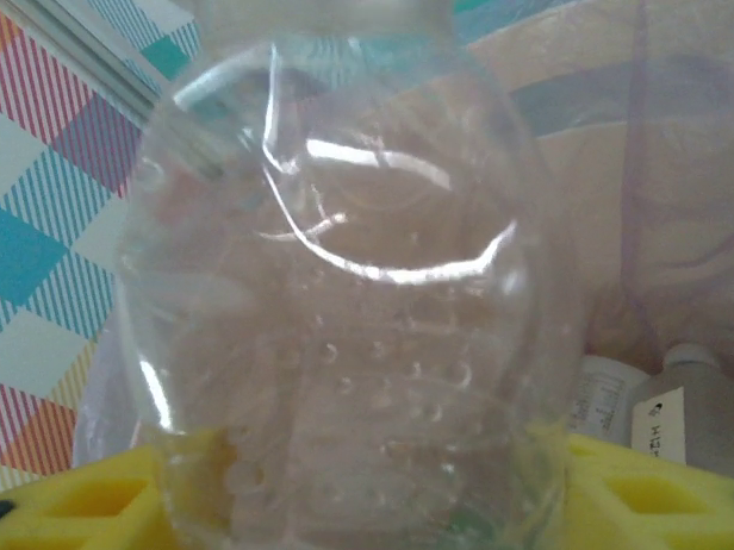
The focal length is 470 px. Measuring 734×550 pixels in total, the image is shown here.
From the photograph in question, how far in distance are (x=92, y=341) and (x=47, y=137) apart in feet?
0.851

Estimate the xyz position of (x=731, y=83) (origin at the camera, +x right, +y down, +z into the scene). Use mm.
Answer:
(115, -61, 147)

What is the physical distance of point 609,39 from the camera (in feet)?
0.534

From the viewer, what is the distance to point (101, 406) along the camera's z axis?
0.177 m

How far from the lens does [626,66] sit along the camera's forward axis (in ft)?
0.548

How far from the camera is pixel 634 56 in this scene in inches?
6.40

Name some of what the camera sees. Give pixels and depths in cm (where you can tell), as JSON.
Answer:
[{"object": "clear bottle", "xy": [349, 319]}, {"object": "pinkish liner", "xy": [659, 224], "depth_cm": 21.7}]

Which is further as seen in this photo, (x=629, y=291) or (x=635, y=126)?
(x=629, y=291)

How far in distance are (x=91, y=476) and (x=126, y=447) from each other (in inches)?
4.55

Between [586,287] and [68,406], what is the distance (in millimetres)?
639

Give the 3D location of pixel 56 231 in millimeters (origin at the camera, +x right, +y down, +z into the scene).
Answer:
(-378, -53, 565)

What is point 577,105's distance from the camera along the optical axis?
19.1cm

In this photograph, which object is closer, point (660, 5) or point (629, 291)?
point (660, 5)

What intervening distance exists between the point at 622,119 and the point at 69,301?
2.077 ft

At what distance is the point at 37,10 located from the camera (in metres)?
0.498

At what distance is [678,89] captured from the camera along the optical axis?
162 millimetres

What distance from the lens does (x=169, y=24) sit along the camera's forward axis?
0.423 meters

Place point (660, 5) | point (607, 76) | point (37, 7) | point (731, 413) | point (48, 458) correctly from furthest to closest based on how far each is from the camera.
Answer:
point (48, 458), point (37, 7), point (731, 413), point (607, 76), point (660, 5)
